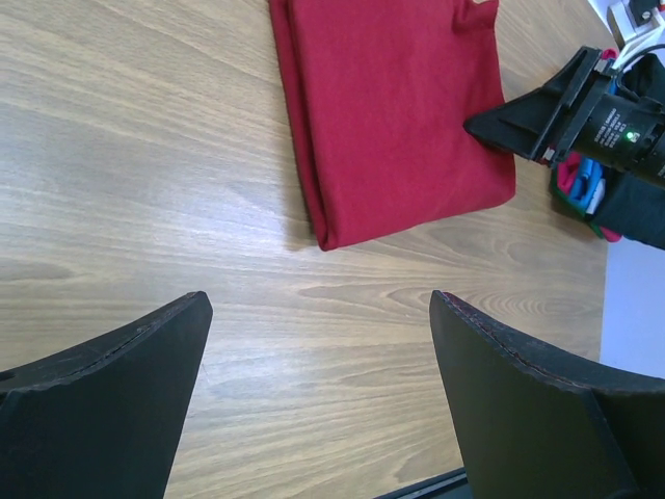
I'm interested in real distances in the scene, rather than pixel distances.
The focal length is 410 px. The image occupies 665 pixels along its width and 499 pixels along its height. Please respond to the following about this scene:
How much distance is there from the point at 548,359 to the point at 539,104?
14.05 inches

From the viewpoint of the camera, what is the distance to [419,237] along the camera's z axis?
1.305 ft

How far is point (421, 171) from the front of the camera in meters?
0.348

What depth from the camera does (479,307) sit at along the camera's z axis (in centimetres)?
46.9

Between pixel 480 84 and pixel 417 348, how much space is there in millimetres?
273

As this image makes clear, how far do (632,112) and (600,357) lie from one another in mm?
549

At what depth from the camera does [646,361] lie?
2.332 feet

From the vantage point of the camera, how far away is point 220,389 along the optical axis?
0.270 metres

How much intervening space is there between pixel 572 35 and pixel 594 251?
352 mm

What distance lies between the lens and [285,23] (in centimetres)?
28.9

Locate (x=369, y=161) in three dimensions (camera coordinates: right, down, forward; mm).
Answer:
(26, -73, 315)

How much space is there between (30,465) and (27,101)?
8.10 inches

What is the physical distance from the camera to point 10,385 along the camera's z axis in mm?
69

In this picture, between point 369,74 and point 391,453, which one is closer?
point 369,74

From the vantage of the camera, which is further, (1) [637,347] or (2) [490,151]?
(1) [637,347]

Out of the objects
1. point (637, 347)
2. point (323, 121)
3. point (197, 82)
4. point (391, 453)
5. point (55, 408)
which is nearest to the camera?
point (55, 408)

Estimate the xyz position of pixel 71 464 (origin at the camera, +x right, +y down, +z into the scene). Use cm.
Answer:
(-4.8, 3.8, 7.3)

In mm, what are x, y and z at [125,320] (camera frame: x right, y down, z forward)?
(-121, 38, 233)

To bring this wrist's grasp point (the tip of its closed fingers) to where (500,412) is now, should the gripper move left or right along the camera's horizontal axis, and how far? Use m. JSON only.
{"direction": "right", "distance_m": 0.043}

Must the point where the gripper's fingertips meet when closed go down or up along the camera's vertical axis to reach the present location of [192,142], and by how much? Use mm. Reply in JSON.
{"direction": "up", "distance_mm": 87}

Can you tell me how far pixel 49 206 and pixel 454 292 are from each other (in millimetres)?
365

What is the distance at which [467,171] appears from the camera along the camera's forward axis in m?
0.384

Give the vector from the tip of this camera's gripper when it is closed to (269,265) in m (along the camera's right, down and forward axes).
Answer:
(-0.041, -0.009, 0.143)

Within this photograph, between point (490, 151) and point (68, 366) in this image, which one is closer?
point (68, 366)

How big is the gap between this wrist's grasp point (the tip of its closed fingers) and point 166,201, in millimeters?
145

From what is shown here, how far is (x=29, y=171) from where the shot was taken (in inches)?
8.00

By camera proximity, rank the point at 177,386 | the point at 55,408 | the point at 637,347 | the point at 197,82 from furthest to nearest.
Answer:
1. the point at 637,347
2. the point at 197,82
3. the point at 177,386
4. the point at 55,408
